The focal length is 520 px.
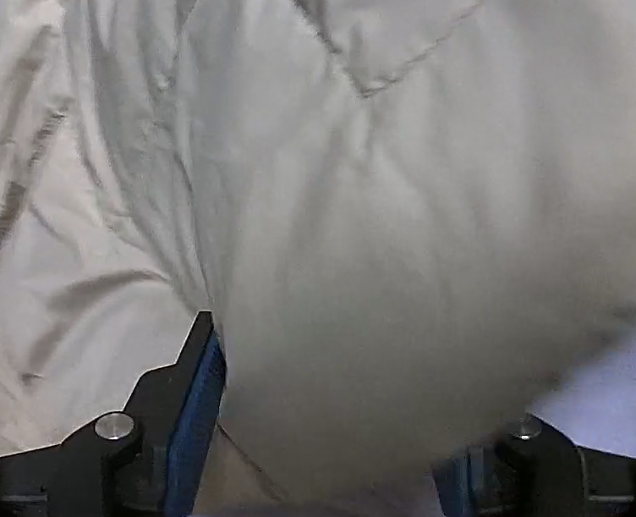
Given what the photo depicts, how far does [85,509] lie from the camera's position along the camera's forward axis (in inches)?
2.32

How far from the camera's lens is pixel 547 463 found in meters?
0.068

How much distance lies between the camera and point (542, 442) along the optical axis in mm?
72

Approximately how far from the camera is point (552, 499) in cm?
6.0

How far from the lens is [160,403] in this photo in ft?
0.284

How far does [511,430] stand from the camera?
0.076 m

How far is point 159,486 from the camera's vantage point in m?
0.069

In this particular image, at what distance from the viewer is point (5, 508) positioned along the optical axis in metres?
0.064

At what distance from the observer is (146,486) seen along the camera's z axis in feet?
0.226
